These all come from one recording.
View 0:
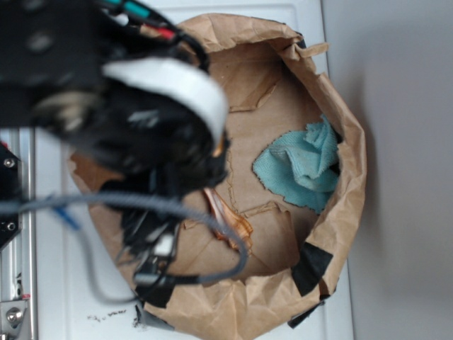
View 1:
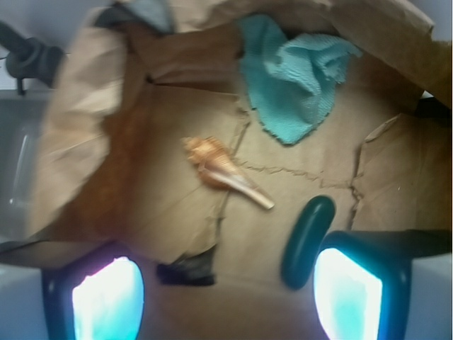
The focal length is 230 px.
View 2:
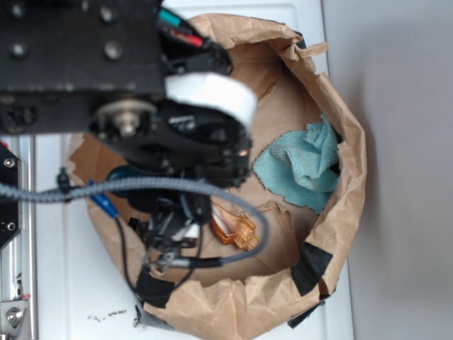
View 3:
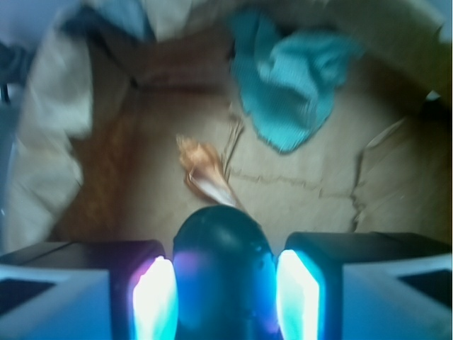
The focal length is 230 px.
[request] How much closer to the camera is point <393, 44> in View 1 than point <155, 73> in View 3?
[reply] 5.4 centimetres
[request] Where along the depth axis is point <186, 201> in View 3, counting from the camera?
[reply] 19.2 centimetres
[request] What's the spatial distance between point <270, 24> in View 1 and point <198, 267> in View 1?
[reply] 19.4 centimetres
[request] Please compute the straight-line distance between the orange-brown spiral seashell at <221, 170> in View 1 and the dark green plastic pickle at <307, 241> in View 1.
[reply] 8.4 centimetres
